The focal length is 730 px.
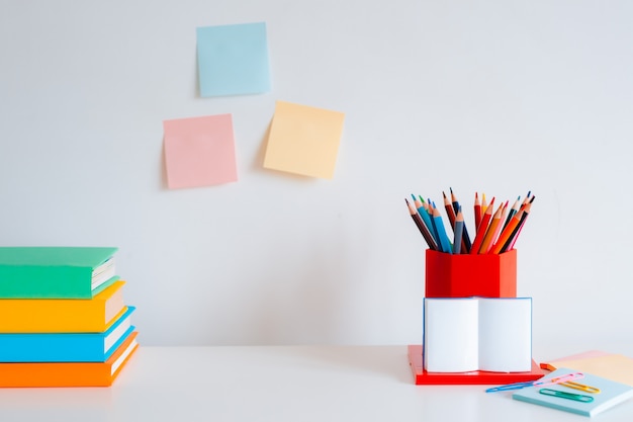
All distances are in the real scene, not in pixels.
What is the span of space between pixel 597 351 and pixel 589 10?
1.74 feet

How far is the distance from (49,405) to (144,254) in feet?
1.27

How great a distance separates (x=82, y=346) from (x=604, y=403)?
2.04 feet

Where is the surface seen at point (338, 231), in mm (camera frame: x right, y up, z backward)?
(35, -33, -1177)

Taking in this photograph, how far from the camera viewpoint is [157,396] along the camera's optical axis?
2.84ft

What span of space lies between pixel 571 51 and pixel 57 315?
2.82 feet

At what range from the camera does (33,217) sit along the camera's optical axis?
1.19 m

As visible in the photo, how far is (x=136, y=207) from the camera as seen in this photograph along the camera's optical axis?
1.19m

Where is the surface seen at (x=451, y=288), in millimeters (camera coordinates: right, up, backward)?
(177, -102, -954)

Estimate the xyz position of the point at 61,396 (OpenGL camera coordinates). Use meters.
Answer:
(-0.31, -0.22, -0.87)

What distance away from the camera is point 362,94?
45.8 inches

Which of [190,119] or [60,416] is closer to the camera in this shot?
[60,416]

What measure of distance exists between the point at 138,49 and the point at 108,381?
546mm

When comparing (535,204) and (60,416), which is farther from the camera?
(535,204)

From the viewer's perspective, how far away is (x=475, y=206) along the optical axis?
39.3 inches

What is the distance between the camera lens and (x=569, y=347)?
1.11 meters

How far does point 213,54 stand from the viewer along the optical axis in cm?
117

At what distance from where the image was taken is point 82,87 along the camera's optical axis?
1182 mm

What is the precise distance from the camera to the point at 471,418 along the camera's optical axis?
2.57 ft

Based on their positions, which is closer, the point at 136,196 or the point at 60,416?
the point at 60,416

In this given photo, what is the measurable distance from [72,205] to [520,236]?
73cm
